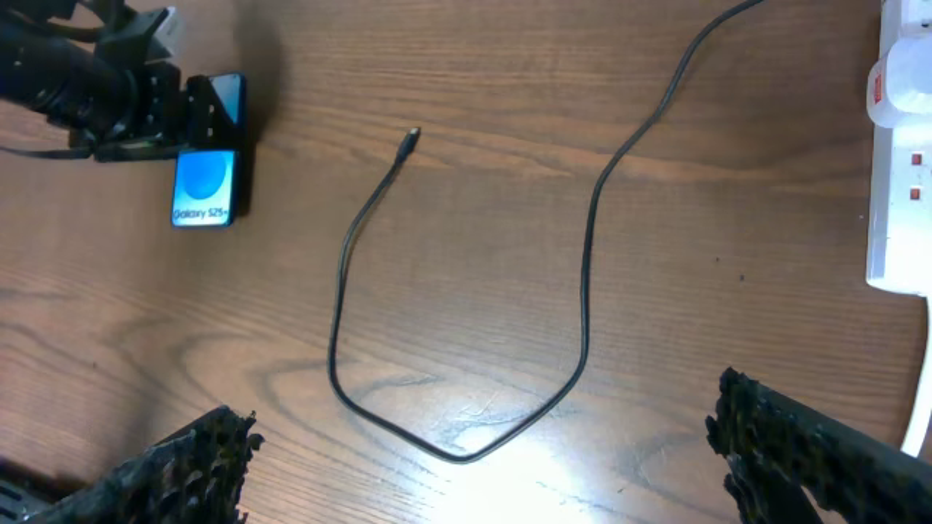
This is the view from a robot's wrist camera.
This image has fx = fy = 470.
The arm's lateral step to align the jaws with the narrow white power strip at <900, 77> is 10.1 inches to the right.
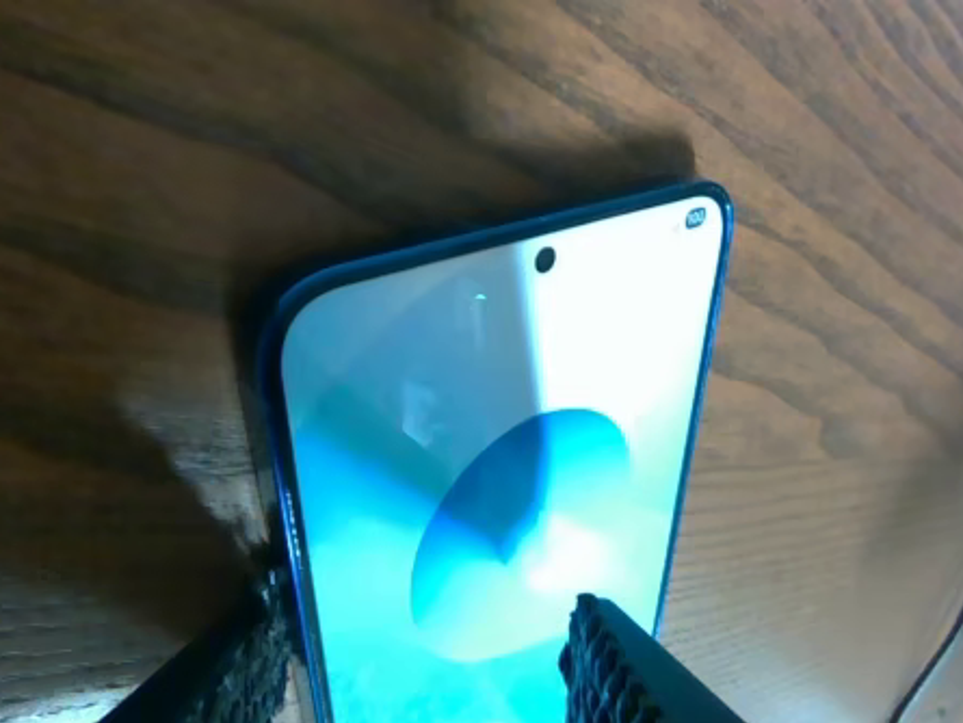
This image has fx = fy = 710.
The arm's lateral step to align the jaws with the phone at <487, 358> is 0.4 inches to the right.
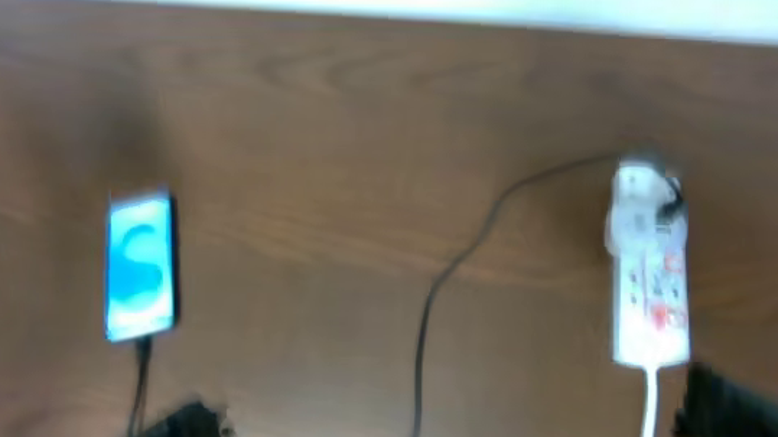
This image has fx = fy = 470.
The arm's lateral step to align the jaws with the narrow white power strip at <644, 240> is 7.7 inches to the right.
